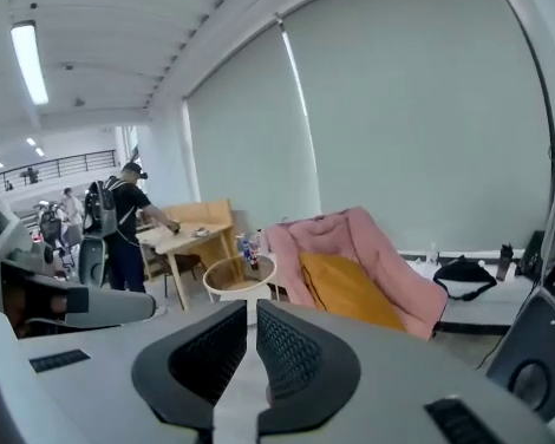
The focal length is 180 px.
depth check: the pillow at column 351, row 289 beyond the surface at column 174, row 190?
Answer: nope
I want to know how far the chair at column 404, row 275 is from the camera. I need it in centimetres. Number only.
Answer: 78.6
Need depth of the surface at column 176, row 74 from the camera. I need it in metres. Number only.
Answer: 1.621
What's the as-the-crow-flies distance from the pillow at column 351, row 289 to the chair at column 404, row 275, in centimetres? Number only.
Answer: 32.7
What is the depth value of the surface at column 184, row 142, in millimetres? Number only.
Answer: 2120
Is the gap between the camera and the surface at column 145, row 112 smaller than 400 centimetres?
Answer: yep
